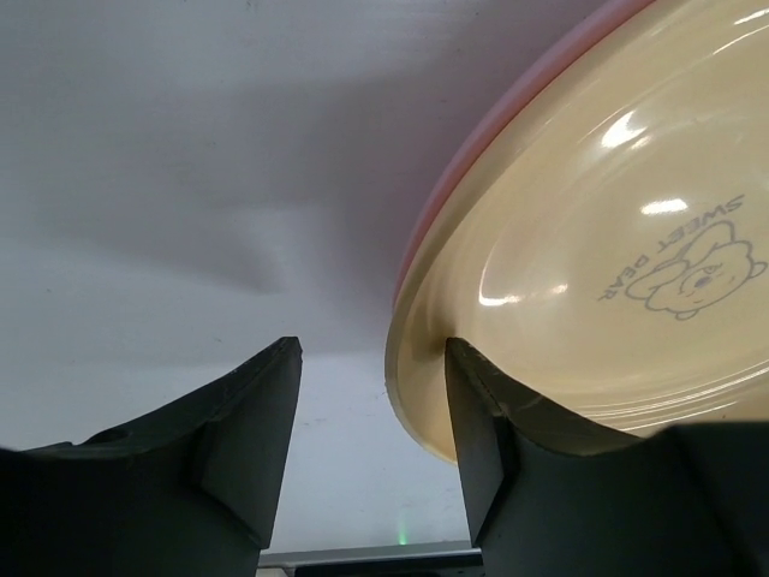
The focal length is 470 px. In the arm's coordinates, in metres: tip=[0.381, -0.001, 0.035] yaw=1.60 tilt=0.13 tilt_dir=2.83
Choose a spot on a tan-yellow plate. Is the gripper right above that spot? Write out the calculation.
Tan-yellow plate: at (596, 251)
Spot straight below the gripper: (368, 304)
Error right in the image ≈ 0.064 m
Error up in the image ≈ 0.034 m
Image right, in the arm's axes = (cos(yaw), sin(yaw)) = (cos(1.60), sin(1.60)) = (-0.029, 1.000)
Image up, in the arm's axes = (-sin(yaw), cos(yaw)) = (-1.000, -0.029)
Move = error right · image right + error up · image up = 0.064 · (-0.029, 1.000) + 0.034 · (-1.000, -0.029) = (-0.036, 0.063) m
New position = tip + move = (0.381, -0.001) + (-0.036, 0.063) = (0.345, 0.062) m
Length of the move = √((-0.036)² + 0.063²) = 0.073 m
Lined up (within 0.02 m)? 0.073 ≥ 0.02, so no
